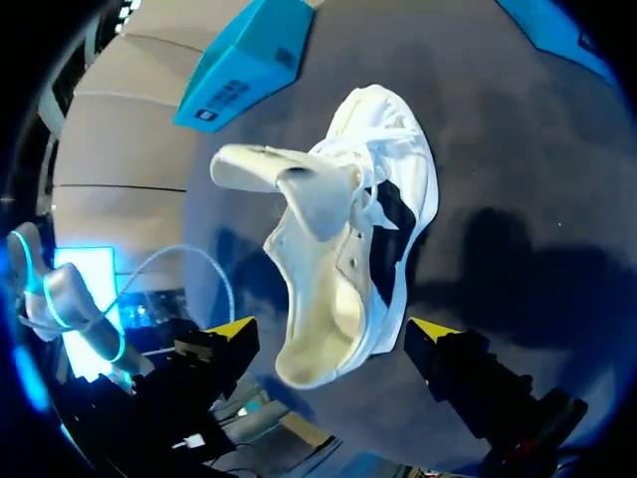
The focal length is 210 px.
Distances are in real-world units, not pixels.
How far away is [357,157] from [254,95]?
0.36 metres

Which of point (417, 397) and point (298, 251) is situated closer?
point (298, 251)

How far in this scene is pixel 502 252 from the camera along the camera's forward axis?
0.15 meters

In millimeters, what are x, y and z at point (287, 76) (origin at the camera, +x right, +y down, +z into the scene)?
(-81, -302, 278)

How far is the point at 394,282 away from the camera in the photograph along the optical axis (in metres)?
0.18

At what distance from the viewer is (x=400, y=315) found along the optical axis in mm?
195

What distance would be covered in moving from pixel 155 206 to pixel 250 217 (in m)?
1.55

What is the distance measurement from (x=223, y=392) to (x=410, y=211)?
0.17 meters

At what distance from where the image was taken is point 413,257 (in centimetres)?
20.0

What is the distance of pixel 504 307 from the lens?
0.14 m

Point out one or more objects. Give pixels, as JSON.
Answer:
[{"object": "shoe", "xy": [349, 265]}]

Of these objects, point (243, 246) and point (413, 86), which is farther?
point (243, 246)

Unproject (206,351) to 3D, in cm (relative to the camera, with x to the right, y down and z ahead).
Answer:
(-4.9, 4.1, 6.3)

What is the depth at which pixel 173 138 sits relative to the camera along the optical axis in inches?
43.91

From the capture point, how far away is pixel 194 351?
6.2 centimetres

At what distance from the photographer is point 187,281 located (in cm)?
64.7

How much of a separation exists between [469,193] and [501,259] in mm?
69

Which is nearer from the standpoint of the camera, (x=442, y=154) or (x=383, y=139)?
(x=383, y=139)
